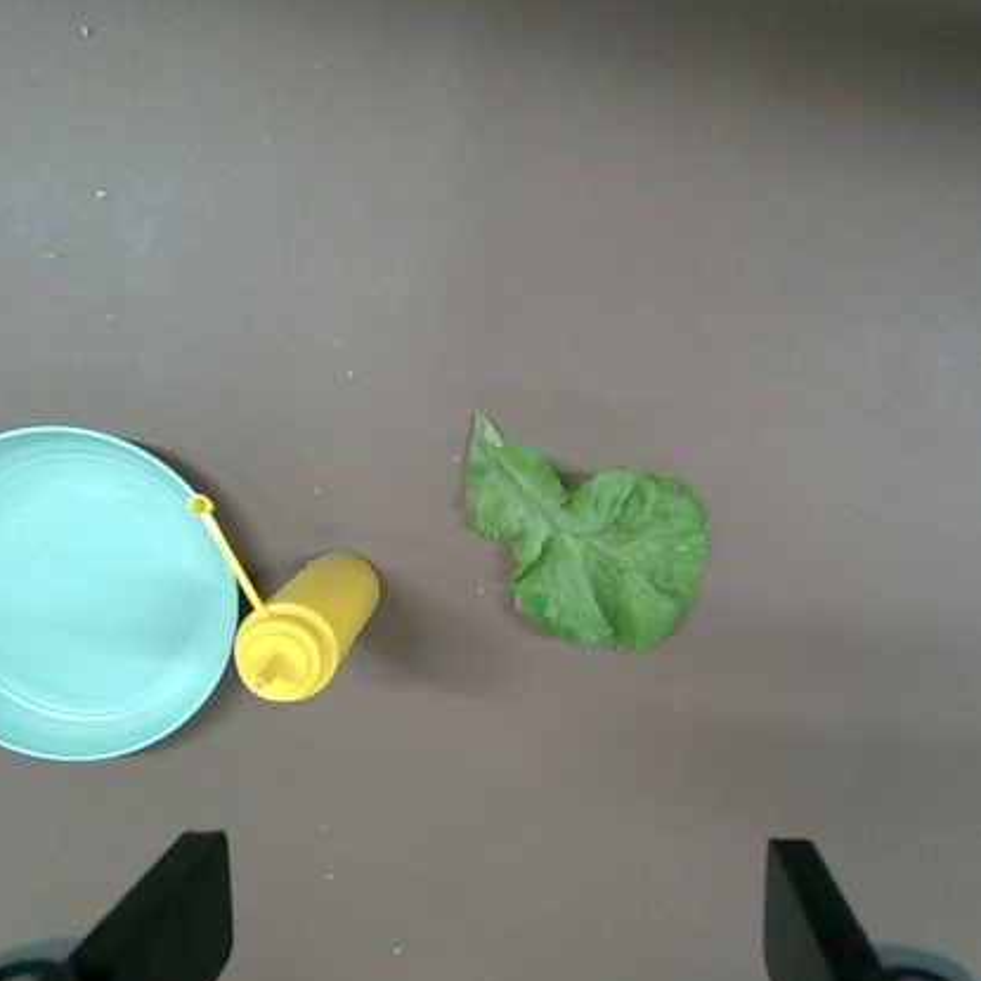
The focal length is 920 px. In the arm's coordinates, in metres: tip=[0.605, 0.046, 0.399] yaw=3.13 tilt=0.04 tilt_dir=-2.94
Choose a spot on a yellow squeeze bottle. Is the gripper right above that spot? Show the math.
Yellow squeeze bottle: pixel (294, 639)
Where the gripper would land: (515, 555)
Error right in the picture ≈ -0.098 m
Error up in the picture ≈ -0.016 m
Picture right, in the arm's axes = (cos(yaw), sin(yaw)) = (cos(3.13), sin(3.13)) = (-1.000, 0.012)
Picture up, in the arm's axes = (-sin(yaw), cos(yaw)) = (-0.012, -1.000)
Move = error right × picture right + error up × picture up = -0.098 × (-1.000, 0.012) + (-0.016) × (-0.012, -1.000) = (0.098, 0.015) m
New position = tip + move = (0.605, 0.046) + (0.098, 0.015) = (0.703, 0.061) m
Distance to move = √(0.098² + 0.015²) = 0.099 m
Lined up (within 0.02 m)? 0.099 ≥ 0.02, so no
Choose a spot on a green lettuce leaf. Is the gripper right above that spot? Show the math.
Green lettuce leaf: pixel (611, 551)
Where the gripper would land: (515, 555)
Error right in the picture ≈ 0.058 m
Error up in the picture ≈ 0.002 m
Picture right, in the arm's axes = (cos(yaw), sin(yaw)) = (cos(3.13), sin(3.13)) = (-1.000, 0.012)
Picture up, in the arm's axes = (-sin(yaw), cos(yaw)) = (-0.012, -1.000)
Move = error right × picture right + error up × picture up = 0.058 × (-1.000, 0.012) + 0.002 × (-0.012, -1.000) = (-0.058, -0.001) m
New position = tip + move = (0.605, 0.046) + (-0.058, -0.001) = (0.547, 0.045) m
Distance to move = √((-0.058)² + (-0.001)²) = 0.058 m
Lined up (within 0.02 m)? 0.058 ≥ 0.02, so no
